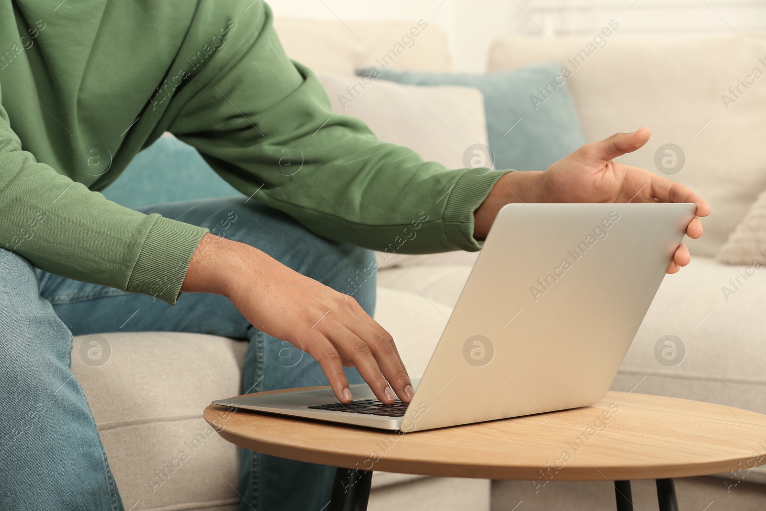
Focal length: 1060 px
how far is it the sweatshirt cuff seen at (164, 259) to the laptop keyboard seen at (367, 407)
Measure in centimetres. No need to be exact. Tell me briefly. 25 centimeters or so.
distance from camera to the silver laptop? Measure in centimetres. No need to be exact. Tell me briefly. 96 centimeters from the camera.
